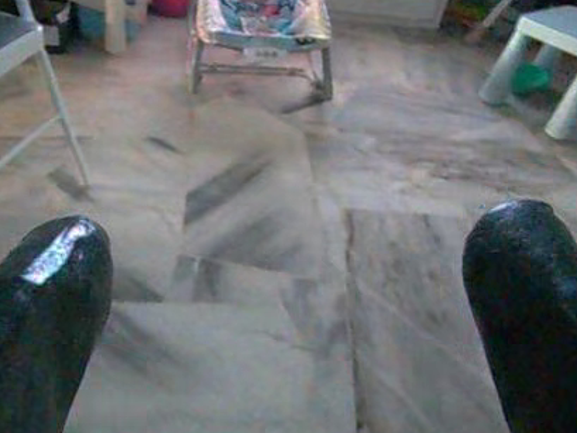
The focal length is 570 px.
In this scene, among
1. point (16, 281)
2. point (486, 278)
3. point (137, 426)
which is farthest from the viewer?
point (137, 426)

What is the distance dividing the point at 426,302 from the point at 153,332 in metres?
0.542

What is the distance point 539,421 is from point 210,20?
1668mm

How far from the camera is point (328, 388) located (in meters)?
0.972

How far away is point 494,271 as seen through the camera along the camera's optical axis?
9.3cm

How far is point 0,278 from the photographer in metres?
0.071

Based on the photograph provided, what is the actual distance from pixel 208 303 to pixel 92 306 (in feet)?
3.289

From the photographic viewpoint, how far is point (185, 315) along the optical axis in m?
1.043

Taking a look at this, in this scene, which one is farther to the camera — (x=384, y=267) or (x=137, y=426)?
(x=384, y=267)

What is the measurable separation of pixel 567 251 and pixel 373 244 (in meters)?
1.204

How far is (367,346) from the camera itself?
3.458 feet

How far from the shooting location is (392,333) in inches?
42.82

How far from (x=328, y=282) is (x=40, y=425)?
3.627 feet

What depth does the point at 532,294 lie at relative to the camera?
83 mm

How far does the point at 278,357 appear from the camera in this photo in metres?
1.003

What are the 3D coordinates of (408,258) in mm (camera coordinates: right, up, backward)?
(257, -92, -1259)

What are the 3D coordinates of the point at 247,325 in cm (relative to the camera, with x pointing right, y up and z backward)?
(-7.6, -20.1, -104.8)

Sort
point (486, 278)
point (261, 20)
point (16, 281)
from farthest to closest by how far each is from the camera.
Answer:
point (261, 20)
point (486, 278)
point (16, 281)

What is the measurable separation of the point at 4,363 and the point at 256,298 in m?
1.053

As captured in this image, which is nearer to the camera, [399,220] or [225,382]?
[225,382]

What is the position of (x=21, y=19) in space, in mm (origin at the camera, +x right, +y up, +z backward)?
(-501, 372, -1037)

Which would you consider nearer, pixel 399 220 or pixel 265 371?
pixel 265 371

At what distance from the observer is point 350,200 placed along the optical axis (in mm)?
1393
